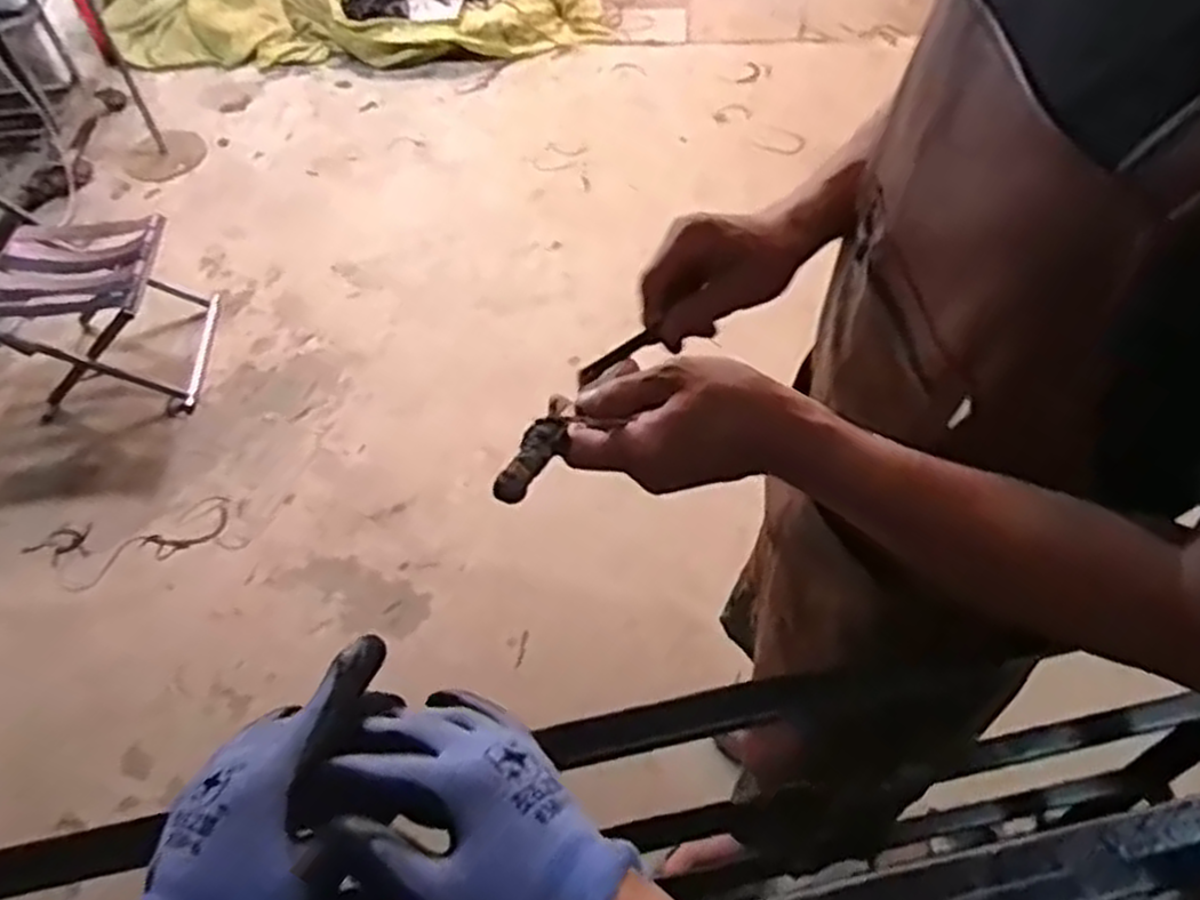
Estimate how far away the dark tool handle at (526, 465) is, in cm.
49.5
